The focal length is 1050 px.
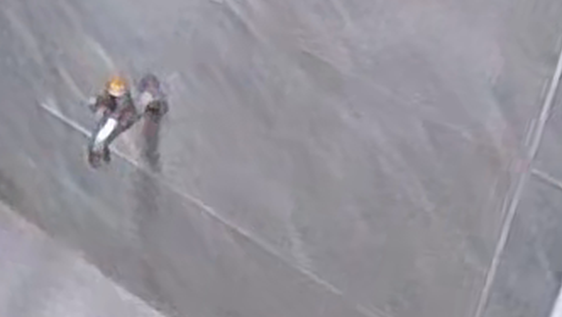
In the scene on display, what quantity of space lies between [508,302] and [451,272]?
58 millimetres

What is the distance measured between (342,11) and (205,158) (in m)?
0.32

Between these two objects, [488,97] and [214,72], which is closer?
[488,97]

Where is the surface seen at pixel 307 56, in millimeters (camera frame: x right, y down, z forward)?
(23, -87, 899)

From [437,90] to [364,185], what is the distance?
162 mm

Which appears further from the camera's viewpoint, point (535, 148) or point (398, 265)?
point (398, 265)

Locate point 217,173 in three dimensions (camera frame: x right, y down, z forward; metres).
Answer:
(-0.068, 0.016, 1.123)

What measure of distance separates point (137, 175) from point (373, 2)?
1.521 ft

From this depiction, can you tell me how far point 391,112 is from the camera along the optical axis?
2.875 ft

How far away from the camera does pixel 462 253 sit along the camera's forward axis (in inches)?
36.39

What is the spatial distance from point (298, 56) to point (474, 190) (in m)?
0.19

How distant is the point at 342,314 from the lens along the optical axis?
1.12 meters

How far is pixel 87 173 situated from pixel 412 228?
0.47 m

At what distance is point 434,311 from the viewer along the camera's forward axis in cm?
102.3

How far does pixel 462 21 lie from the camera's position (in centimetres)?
78.3

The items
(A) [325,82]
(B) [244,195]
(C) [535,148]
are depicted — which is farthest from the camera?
(B) [244,195]

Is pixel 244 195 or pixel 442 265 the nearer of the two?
pixel 442 265

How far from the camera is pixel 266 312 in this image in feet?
3.95

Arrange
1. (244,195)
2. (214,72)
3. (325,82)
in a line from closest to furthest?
1. (325,82)
2. (214,72)
3. (244,195)

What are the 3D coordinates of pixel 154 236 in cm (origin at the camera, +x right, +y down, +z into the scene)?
(-15.3, 9.4, 127.6)

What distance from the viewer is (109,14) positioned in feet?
3.42

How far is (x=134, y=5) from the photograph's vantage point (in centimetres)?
101.2

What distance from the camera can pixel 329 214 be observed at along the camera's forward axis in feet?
3.39
